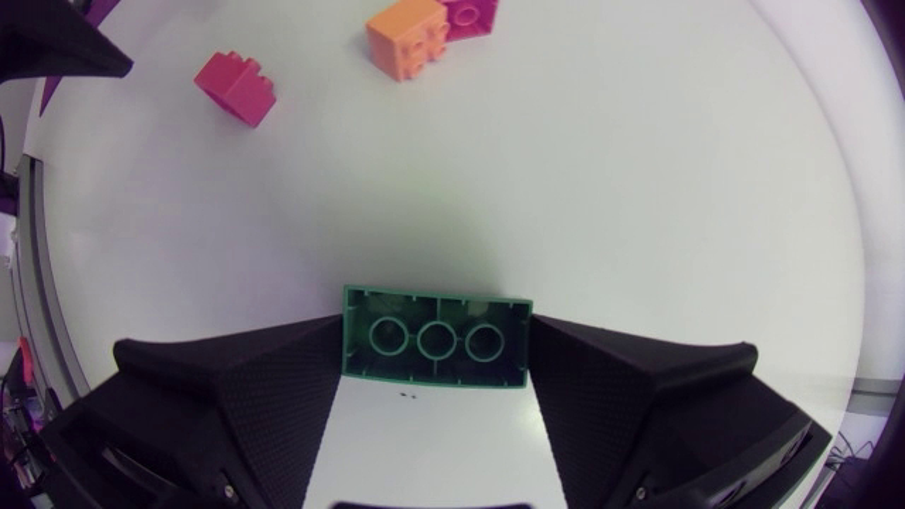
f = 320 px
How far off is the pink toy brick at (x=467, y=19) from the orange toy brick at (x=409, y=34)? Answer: 4.0 cm
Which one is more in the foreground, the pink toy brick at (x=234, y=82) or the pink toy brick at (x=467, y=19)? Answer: the pink toy brick at (x=234, y=82)
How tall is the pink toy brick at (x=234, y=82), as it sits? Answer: 3.1 cm
